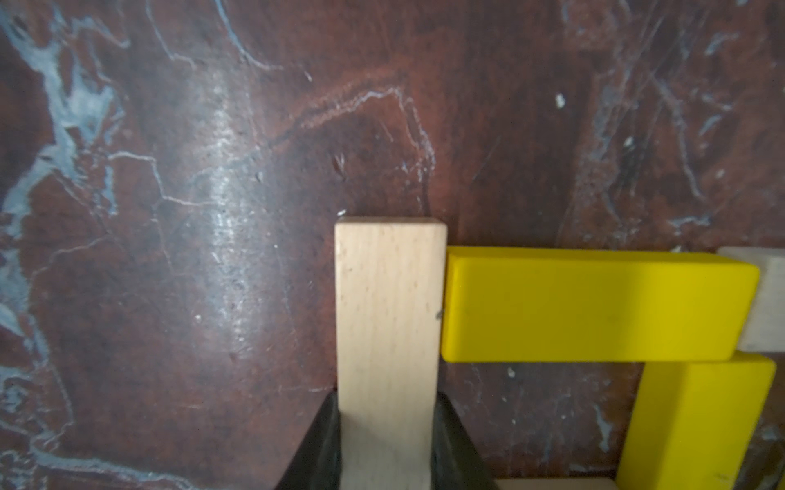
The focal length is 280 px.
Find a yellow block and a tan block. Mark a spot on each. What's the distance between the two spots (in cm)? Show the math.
Yellow block: at (595, 305), depth: about 7.9 cm
Tan block: at (389, 305), depth: about 7.5 cm
Gap across the image: about 5.9 cm
Depth gap = 7.9 - 7.5 = 0.4 cm
Total distance = sqrt(gap across the image^2 + depth gap^2) = sqrt(5.9^2 + 0.4^2) = 5.9 cm
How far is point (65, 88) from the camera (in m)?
0.07
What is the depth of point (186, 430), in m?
0.10
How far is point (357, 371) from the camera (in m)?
0.08
